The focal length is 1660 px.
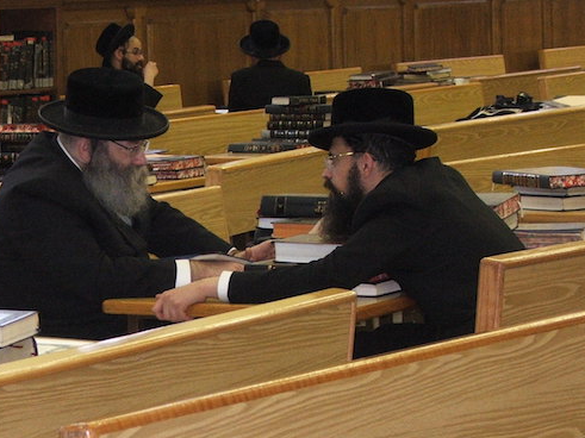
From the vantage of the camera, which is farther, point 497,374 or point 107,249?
point 107,249

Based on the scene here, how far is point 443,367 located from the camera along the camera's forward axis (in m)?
2.30

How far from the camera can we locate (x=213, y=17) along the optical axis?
11.3 metres

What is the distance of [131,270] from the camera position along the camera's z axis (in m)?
4.07

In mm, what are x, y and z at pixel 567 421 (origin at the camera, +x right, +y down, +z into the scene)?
(417, 308, 2547)

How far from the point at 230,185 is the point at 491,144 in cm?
170

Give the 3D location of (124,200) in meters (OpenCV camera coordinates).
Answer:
(-0.44, -0.05, 4.31)

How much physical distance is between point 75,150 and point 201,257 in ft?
1.43

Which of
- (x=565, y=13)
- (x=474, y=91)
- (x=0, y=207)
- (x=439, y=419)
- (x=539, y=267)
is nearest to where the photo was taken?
(x=439, y=419)

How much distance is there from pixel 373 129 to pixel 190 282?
23.1 inches

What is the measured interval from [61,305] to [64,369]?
1.70m

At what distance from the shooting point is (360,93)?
4.14m

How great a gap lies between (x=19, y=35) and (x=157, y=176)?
3897 millimetres

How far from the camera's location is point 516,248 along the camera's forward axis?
13.2ft

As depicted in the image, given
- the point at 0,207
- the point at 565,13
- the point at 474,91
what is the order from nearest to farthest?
the point at 0,207 < the point at 474,91 < the point at 565,13

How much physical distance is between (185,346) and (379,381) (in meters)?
0.51

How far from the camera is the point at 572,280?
3452 millimetres

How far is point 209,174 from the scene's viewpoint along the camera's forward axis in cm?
545

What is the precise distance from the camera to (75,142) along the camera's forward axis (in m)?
4.27

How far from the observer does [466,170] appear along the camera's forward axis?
17.7ft

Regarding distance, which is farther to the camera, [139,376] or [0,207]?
[0,207]

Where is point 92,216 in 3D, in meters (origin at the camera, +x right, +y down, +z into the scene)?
(-0.50, -0.01, 4.16)
